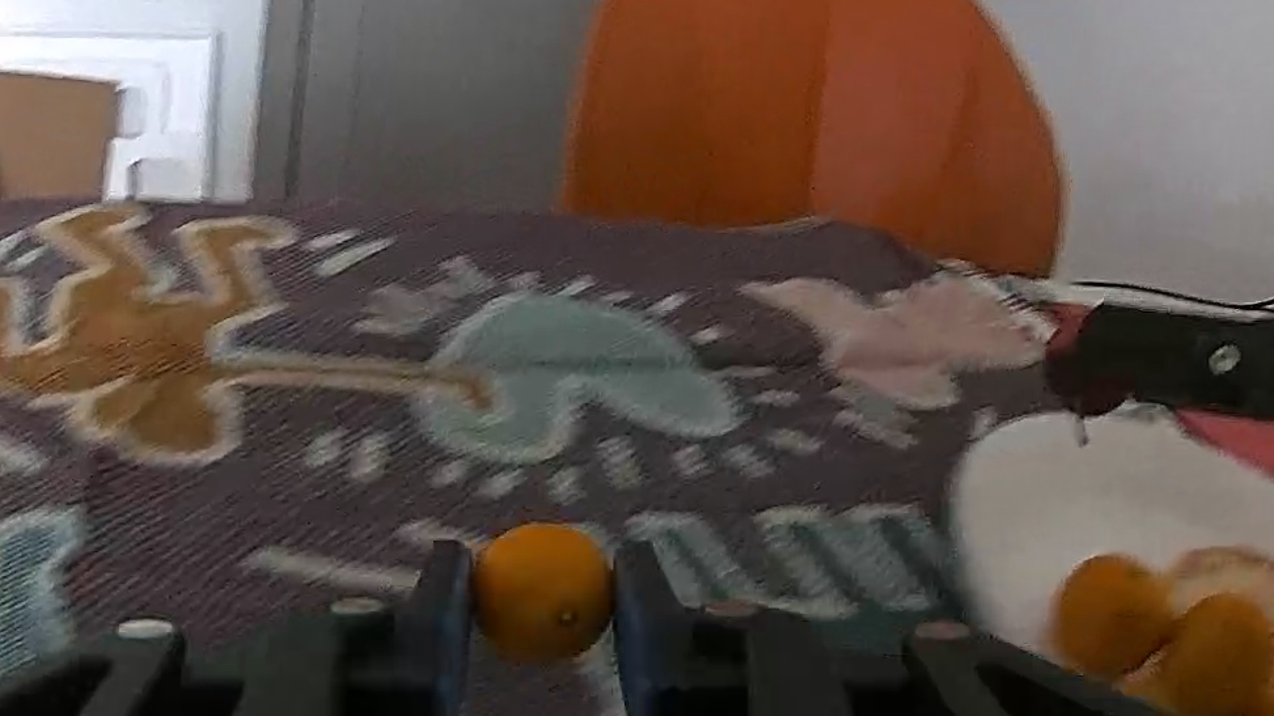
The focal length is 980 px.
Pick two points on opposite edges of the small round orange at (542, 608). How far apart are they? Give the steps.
Actual size ≈ 2.0 cm
Endpoints: (542, 524), (542, 662)
Size in pixels = 662 - 524 = 138 px
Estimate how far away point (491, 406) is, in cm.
32.5
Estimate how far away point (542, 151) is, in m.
1.752
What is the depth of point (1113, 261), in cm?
99.8
